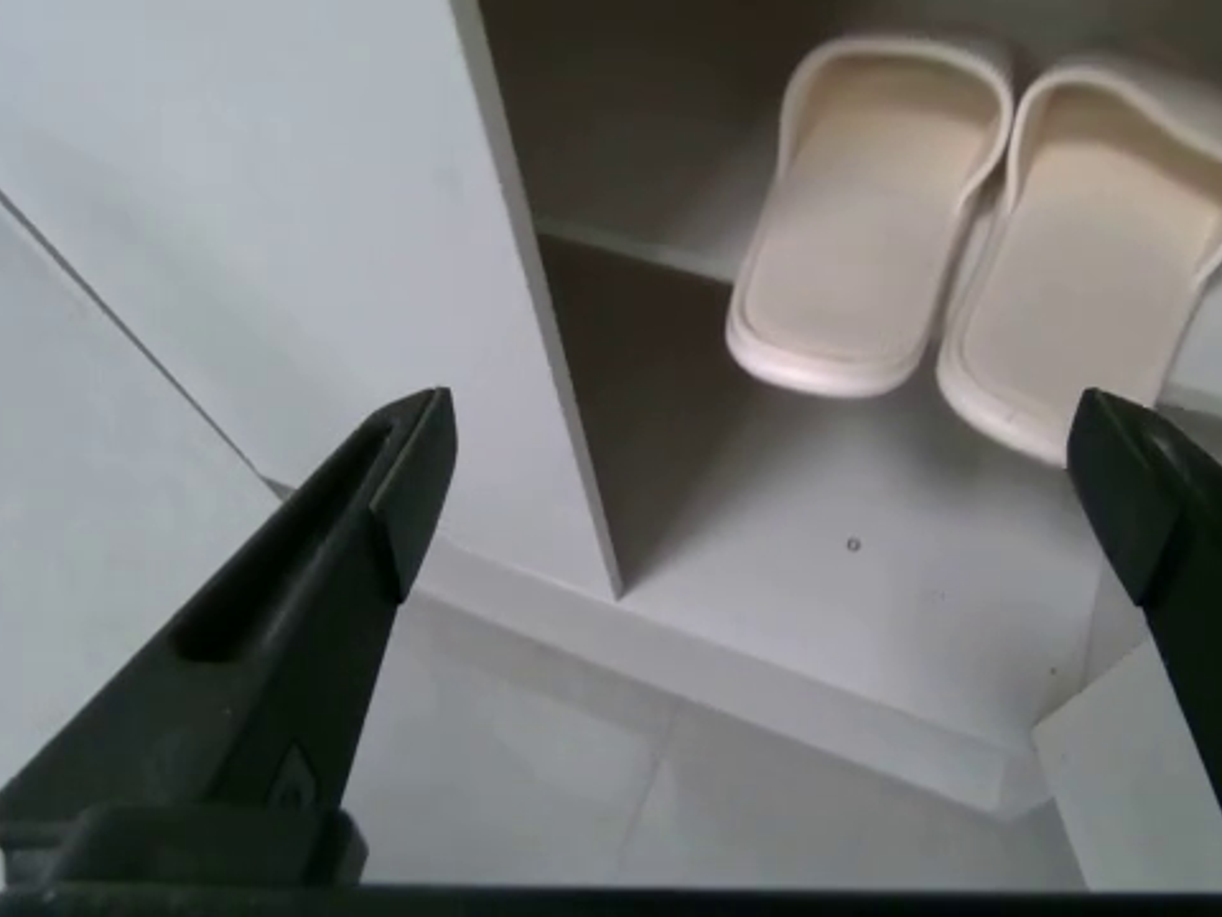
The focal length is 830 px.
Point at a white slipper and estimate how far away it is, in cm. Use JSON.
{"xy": [899, 103], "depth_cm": 33.1}
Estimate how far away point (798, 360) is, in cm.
27.6
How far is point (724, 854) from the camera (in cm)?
55.3
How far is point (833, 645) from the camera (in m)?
0.46
